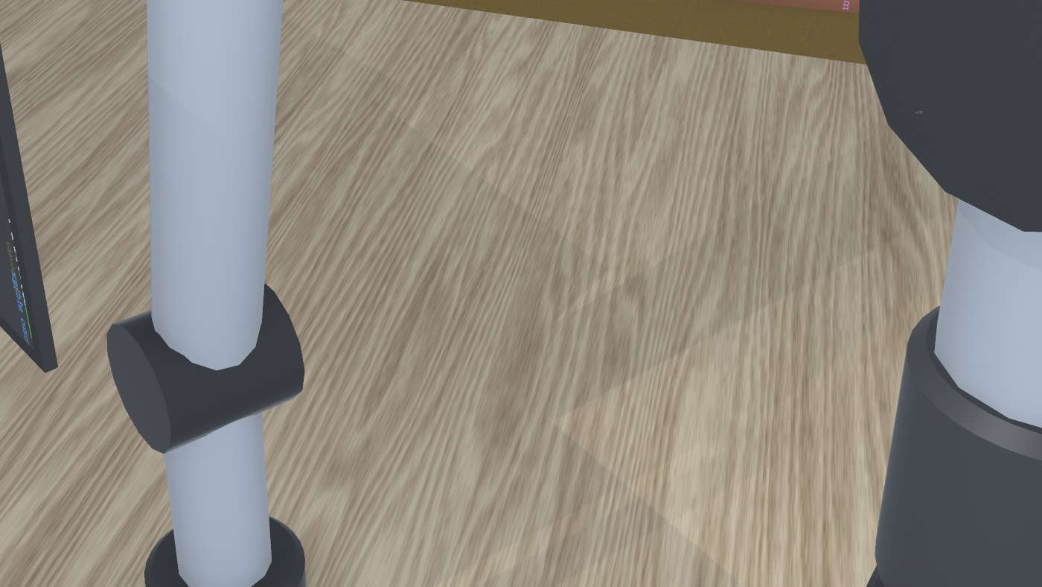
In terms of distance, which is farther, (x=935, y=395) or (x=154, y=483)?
(x=154, y=483)

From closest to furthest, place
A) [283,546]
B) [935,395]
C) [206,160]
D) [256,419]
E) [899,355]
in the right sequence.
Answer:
[935,395]
[206,160]
[256,419]
[283,546]
[899,355]

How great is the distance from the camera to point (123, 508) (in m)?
0.750

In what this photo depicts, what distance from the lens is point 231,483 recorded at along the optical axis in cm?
61.9

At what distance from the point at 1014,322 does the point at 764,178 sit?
905mm

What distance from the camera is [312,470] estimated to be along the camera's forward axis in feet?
2.575

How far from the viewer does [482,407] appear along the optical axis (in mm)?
842

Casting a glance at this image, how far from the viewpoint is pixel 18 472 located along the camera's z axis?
76.8cm

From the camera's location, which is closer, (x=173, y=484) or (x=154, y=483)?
(x=173, y=484)

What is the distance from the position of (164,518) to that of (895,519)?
1.873 feet

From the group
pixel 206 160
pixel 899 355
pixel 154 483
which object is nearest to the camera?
pixel 206 160

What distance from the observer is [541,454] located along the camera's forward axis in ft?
2.655

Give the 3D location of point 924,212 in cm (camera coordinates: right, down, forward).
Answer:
(32.8, -6.6, 107.5)

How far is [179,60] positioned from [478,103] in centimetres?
73.0

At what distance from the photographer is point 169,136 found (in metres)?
0.489

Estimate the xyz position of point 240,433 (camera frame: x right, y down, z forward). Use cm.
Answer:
(-12.9, 6.4, 60.6)

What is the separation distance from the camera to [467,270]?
96.7 cm

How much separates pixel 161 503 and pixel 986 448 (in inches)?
24.05

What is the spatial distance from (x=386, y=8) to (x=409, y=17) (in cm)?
3.1

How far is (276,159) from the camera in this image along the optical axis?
1.081 m

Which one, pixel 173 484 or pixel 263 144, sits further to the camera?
pixel 173 484

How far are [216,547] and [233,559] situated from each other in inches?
0.48

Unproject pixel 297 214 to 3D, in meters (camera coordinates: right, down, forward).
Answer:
(-0.172, -0.061, 1.015)
